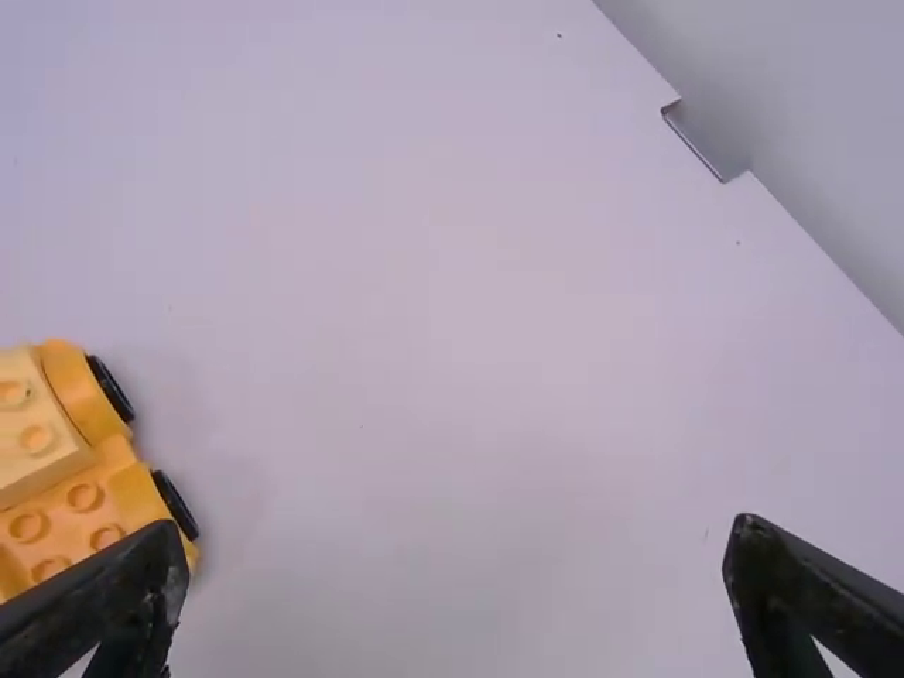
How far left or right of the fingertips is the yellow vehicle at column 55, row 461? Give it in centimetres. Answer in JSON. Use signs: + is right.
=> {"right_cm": -11.8}
